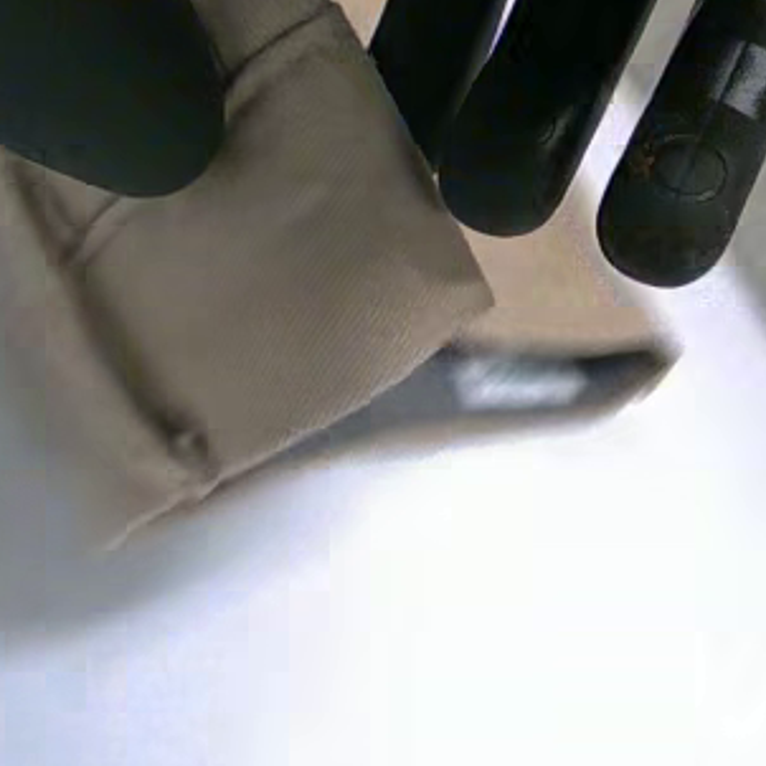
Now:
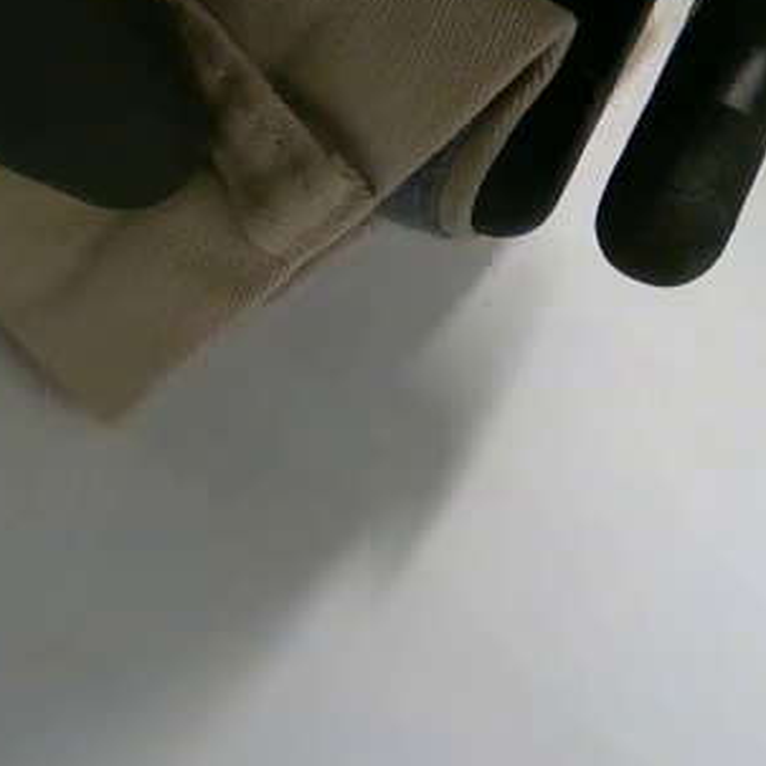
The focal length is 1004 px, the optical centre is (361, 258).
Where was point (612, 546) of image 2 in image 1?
out of view
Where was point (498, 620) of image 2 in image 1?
out of view
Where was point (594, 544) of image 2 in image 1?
out of view
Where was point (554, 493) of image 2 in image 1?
out of view
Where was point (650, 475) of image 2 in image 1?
out of view
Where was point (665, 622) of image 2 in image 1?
out of view
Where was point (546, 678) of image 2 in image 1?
out of view
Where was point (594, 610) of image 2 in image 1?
out of view
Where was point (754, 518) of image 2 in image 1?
out of view
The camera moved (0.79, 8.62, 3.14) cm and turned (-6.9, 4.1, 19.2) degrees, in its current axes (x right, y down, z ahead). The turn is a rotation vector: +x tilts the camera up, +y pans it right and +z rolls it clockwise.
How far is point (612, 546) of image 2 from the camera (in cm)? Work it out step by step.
In image 1: out of view, so can't triangulate
Depth ≈ 23.4 cm
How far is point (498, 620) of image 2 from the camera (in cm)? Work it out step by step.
In image 1: out of view, so can't triangulate
Depth ≈ 20.8 cm
